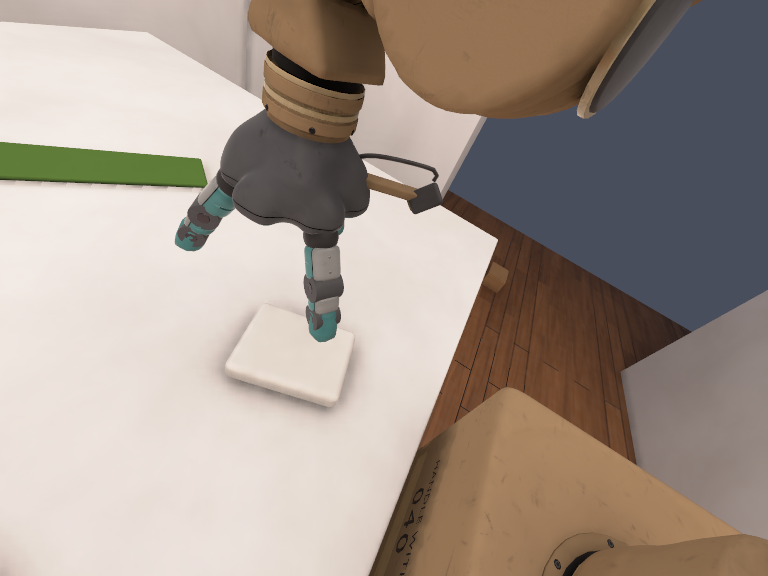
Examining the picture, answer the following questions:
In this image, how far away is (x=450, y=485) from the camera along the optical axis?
1.026 ft

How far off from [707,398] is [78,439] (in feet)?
6.39

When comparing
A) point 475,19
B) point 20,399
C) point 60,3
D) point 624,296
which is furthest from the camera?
point 624,296

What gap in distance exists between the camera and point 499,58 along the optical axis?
3.47 inches

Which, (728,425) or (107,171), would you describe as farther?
(728,425)

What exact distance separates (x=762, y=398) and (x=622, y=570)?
1.55 metres

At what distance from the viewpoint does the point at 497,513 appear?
24.4 centimetres

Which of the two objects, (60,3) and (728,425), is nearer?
(60,3)

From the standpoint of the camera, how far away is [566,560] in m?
0.23

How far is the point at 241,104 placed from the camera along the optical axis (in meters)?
0.81

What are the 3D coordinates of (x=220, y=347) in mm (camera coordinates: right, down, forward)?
(-193, 70, 365)

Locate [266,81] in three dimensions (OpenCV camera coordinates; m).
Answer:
(-0.068, -0.119, 0.178)

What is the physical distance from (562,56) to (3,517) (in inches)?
16.70

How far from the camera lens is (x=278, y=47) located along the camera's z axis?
0.520ft

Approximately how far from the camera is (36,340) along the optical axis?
0.31 metres

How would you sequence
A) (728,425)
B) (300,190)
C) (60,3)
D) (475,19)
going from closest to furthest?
(475,19) → (300,190) → (60,3) → (728,425)

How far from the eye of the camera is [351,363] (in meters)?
0.41

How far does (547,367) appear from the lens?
1.64m

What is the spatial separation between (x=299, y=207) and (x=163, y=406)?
0.26 m

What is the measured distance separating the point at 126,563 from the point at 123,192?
0.48m

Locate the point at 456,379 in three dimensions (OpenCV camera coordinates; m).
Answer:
(0.325, 0.411, 1.385)

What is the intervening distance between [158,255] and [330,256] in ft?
1.10

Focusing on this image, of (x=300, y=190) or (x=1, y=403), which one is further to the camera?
(x=1, y=403)
